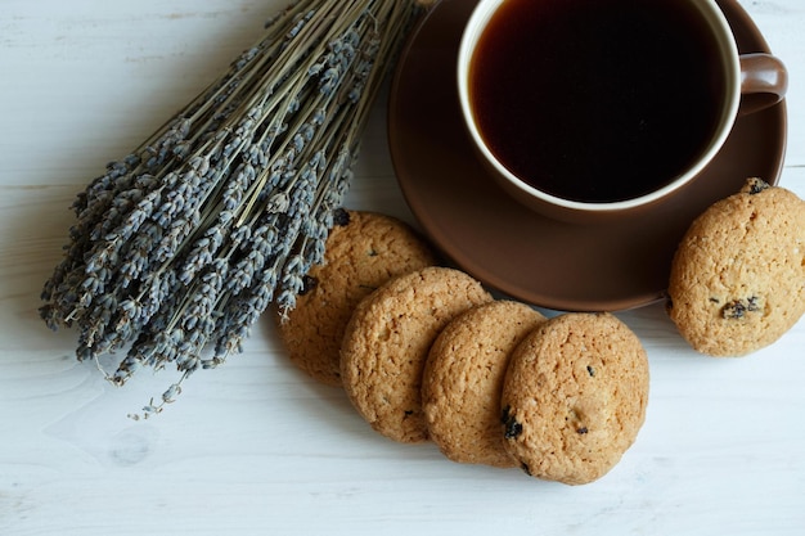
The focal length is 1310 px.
1. I'm curious how wide the cup handle is. Use inches.
0.6
2. Along the viewing direction, how far away is the cup handle in inches?
17.2
